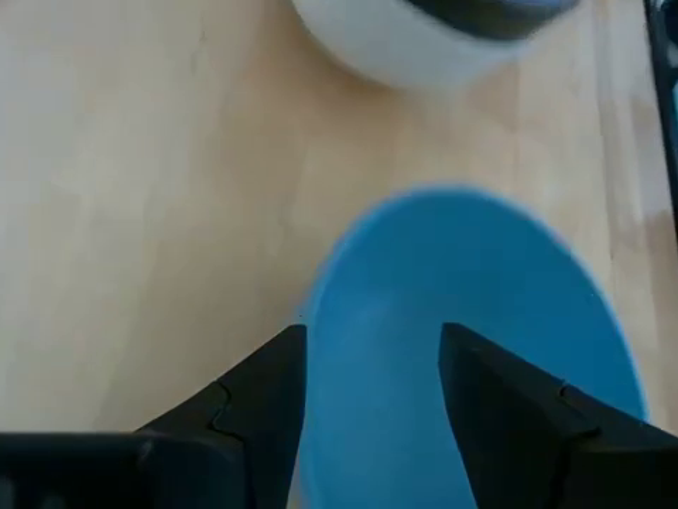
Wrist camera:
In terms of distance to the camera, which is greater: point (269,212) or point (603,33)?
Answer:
point (603,33)
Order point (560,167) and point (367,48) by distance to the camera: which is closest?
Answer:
point (367,48)
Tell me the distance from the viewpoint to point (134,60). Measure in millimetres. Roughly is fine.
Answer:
204 millimetres
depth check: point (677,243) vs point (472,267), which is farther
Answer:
point (677,243)
